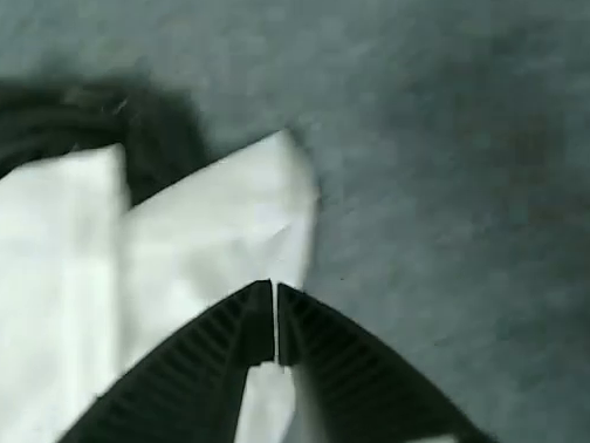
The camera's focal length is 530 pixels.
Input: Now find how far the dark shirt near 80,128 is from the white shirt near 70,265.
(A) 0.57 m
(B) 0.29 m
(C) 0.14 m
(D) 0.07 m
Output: D
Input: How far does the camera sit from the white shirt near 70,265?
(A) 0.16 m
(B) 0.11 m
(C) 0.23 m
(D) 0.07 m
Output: C
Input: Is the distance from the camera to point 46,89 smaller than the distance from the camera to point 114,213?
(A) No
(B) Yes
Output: A
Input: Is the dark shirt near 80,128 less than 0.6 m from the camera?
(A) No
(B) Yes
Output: B
